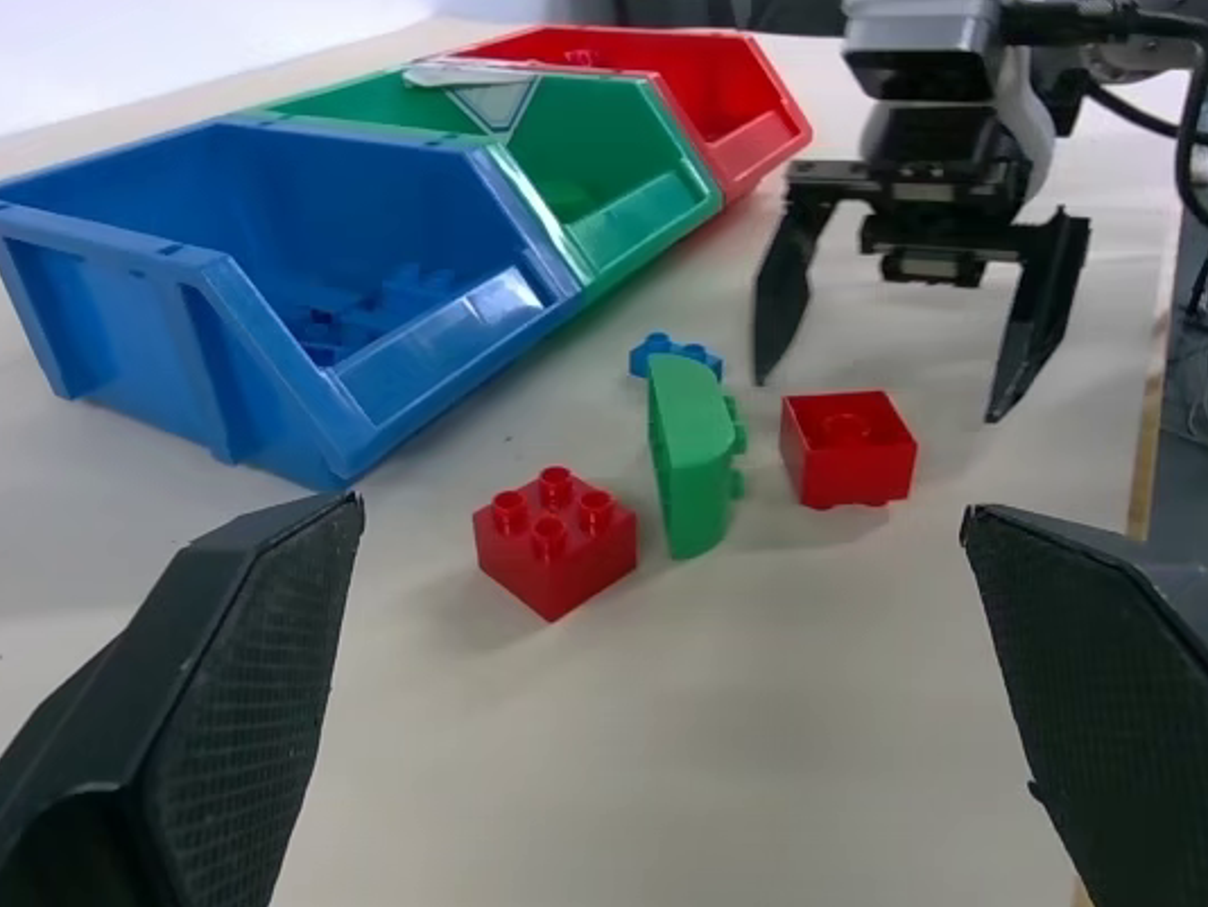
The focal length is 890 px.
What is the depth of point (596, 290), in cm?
32.7
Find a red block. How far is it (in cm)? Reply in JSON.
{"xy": [557, 541], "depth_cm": 21.8}
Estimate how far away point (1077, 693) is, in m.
0.078
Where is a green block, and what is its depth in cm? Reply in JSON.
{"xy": [697, 433], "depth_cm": 24.2}
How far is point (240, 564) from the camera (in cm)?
7.4
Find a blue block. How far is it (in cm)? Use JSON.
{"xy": [265, 353], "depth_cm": 24.0}
